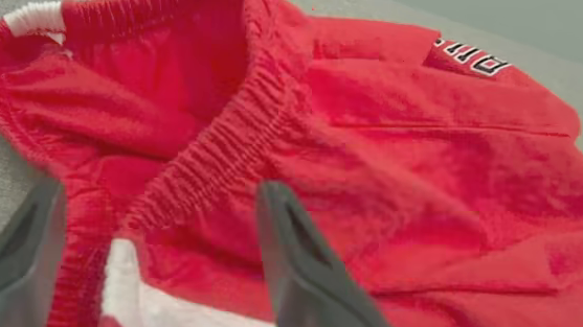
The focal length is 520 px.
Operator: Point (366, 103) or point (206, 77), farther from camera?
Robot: point (366, 103)
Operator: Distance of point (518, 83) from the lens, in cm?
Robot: 26.0 cm
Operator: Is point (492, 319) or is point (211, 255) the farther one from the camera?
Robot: point (492, 319)
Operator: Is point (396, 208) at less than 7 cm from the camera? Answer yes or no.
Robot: no
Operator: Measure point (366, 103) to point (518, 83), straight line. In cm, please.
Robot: 7.9 cm
